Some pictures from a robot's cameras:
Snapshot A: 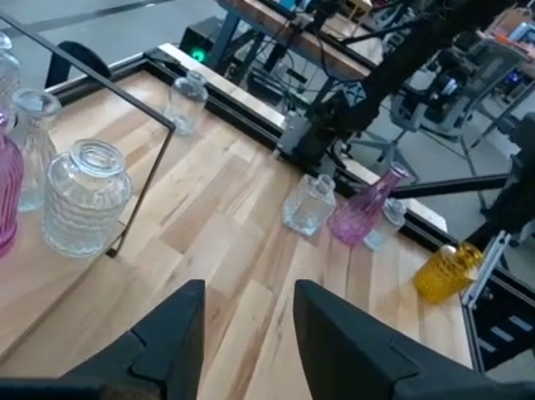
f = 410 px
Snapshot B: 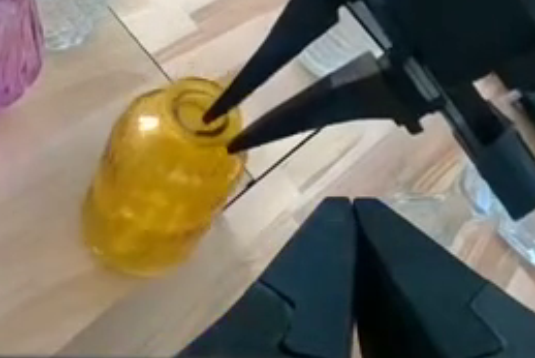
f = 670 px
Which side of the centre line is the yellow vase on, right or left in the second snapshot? Left.
